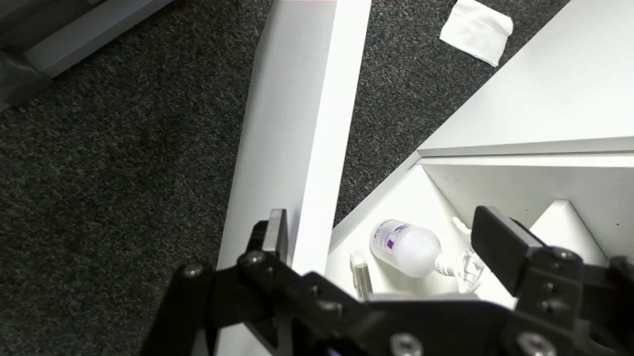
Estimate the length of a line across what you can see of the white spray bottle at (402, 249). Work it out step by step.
True size ≈ 8.2 cm
Endpoints: (396, 269), (412, 224)
Size in pixels = √((412 - 396)² + (269 - 224)²) = 48 px
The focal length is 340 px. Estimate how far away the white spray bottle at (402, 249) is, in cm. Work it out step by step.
Depth = focal length × true size / size in pixels = 340 × 8.2 / 48 = 58.1 cm
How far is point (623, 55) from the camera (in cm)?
48.2
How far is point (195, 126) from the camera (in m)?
0.74
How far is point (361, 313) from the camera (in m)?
0.08
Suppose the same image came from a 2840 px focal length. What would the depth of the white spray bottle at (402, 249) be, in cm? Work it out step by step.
Depth = focal length × true size / size in pixels = 2840 × 8.2 / 48 = 485.2 cm
